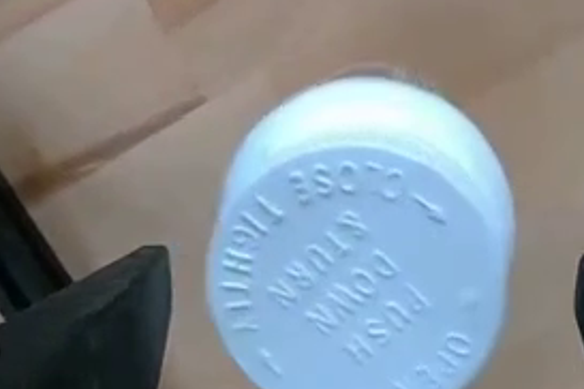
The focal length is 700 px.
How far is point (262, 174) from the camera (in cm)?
11.4
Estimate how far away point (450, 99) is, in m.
0.237
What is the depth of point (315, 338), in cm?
11.8
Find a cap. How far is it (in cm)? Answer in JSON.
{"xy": [366, 227], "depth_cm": 11.3}
